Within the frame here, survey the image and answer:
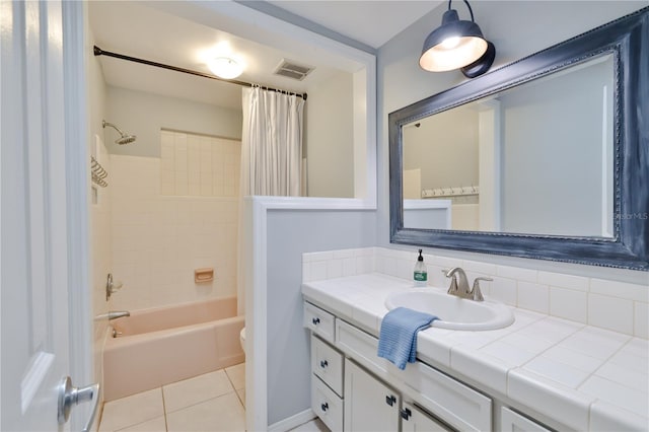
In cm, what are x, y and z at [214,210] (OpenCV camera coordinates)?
(-122, -6, 322)

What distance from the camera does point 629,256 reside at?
3.22 feet

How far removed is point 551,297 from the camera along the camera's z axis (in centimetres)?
118

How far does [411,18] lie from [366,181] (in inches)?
39.1

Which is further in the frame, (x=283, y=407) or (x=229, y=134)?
(x=229, y=134)

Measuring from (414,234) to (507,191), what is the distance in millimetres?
565

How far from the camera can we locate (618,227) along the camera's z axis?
1.01 m

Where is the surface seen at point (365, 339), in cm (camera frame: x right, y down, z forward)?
(18, 55, 129)

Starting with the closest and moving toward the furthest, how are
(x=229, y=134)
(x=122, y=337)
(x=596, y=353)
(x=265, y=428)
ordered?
1. (x=596, y=353)
2. (x=265, y=428)
3. (x=122, y=337)
4. (x=229, y=134)

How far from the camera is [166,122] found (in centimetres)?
295

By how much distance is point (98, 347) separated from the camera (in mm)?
1645

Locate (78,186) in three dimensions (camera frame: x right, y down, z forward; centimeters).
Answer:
(-91, -11, 107)

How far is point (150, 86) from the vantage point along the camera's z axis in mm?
2711

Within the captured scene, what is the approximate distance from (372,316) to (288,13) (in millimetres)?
1709

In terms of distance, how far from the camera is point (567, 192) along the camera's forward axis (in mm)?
1155

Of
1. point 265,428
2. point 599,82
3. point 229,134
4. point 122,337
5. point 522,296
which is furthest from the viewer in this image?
point 229,134

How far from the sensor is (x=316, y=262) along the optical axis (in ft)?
5.95

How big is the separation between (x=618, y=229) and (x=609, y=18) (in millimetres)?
748

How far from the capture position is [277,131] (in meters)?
2.71

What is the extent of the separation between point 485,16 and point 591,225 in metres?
1.07

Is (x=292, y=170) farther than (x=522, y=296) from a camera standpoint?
Yes

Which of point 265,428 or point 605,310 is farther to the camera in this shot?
point 265,428

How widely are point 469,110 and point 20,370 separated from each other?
1.75 metres
